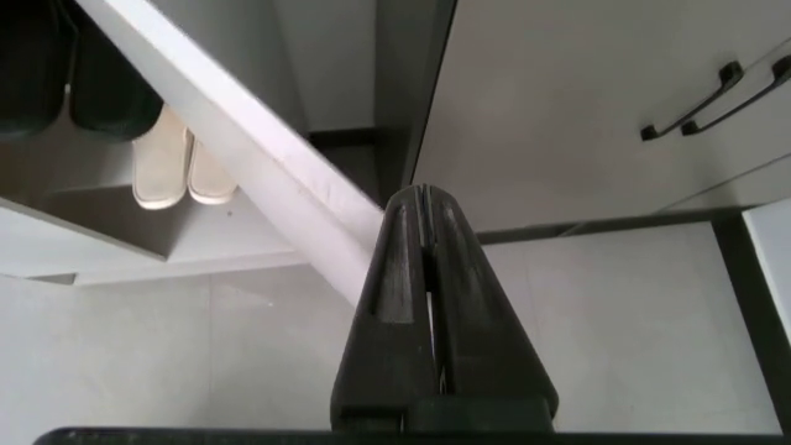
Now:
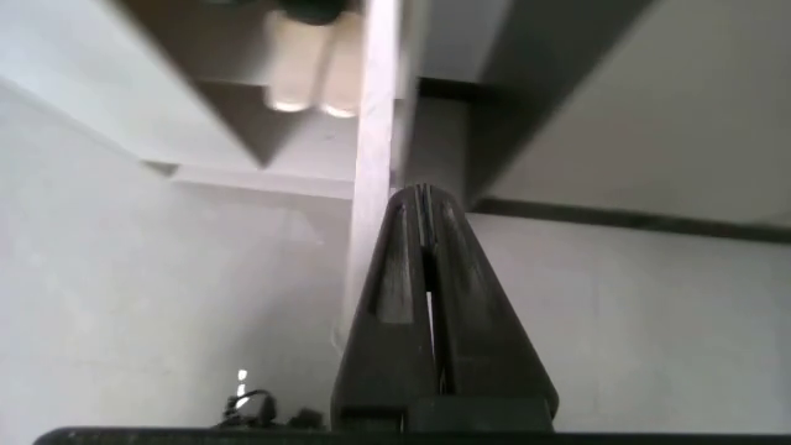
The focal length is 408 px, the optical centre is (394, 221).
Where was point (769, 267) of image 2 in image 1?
[682, 246]
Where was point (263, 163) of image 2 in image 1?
[165, 256]
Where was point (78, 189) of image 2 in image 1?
out of view
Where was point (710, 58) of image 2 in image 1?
[518, 110]
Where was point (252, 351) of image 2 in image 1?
out of view
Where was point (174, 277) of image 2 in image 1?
[95, 390]
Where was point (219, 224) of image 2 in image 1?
[135, 322]
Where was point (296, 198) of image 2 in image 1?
[213, 277]
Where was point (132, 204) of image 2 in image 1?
[34, 321]
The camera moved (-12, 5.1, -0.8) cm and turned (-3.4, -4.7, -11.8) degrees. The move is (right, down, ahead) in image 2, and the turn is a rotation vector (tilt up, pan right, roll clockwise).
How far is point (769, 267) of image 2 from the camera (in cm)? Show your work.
Match in image 1: (682, 246)
Lens distortion: small
Without the rotation = (682, 246) rotated by (3.4, 4.7, 11.8) degrees = (723, 288)
Shift in x = 723 - 769 = -46 px
Pixels from centre = 723 - 394 = 329 px
Depth = (focal length * move right - pixels from centre * move ahead) / shift = (408 * (-12) - 329 * (-0.8)) / (-46) = (-4896 - (-263.2)) / (-46) = -4632.8 / (-46) = 100.7 cm
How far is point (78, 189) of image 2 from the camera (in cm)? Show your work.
Match in image 1: out of view, so can't triangulate
Estimated depth: about 102.0 cm
